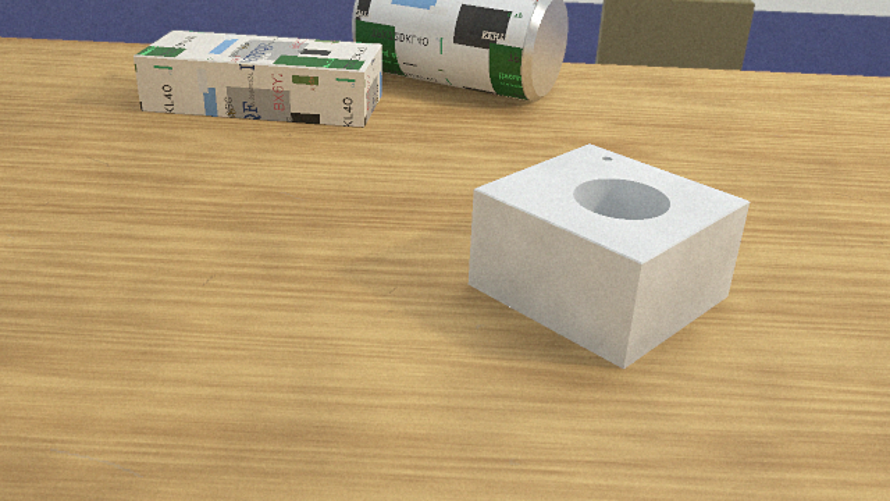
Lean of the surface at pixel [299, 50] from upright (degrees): 90
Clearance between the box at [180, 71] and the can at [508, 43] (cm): 1.5
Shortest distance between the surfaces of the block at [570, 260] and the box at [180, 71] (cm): 15.5
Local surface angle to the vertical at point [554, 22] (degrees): 0
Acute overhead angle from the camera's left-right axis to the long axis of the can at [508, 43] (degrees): 27
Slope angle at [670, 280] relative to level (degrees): 90
